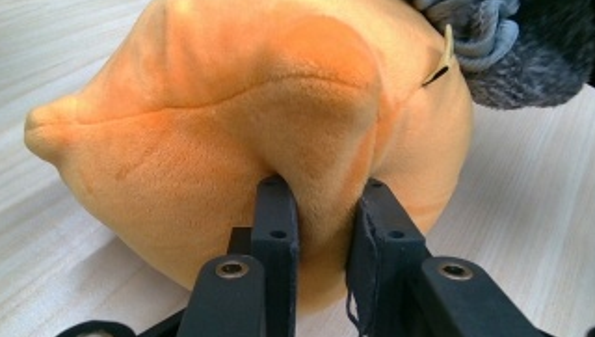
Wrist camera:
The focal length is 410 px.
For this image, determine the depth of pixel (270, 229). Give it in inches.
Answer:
About 3.1 inches.
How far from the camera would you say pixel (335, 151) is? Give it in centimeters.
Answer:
About 9.0 centimeters.
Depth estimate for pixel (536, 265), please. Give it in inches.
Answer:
About 8.1 inches.
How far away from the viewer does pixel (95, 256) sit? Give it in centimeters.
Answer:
About 15.3 centimeters.
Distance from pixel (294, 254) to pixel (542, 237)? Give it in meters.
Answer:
About 0.197 meters.
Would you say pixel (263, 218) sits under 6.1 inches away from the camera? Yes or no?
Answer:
Yes.
